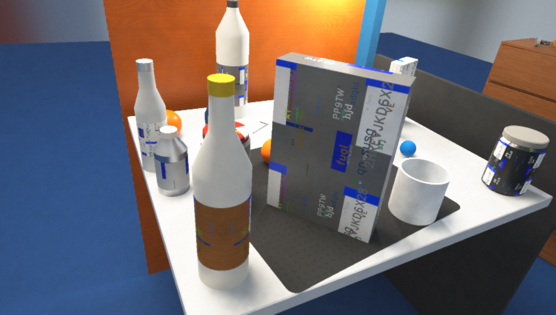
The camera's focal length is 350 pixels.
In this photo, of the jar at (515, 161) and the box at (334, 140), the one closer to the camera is the box.
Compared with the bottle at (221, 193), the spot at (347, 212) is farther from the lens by 0.182 m.
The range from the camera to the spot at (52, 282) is 1.312 m.
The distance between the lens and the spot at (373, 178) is 0.550 m.
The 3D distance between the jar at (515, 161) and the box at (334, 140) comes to 0.437 m.
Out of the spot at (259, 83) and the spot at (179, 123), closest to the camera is the spot at (179, 123).
